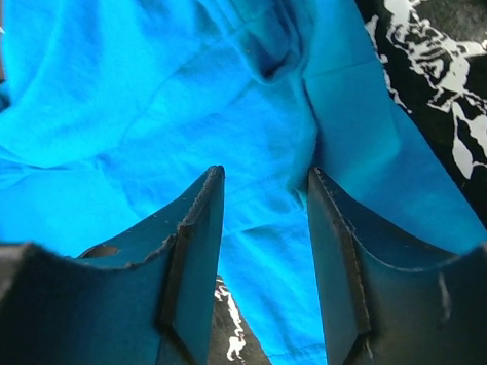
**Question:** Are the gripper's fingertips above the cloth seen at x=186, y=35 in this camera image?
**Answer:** no

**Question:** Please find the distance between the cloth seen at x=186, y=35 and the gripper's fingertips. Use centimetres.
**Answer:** 6.8 centimetres

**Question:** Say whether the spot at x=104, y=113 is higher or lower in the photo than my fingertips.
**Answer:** higher

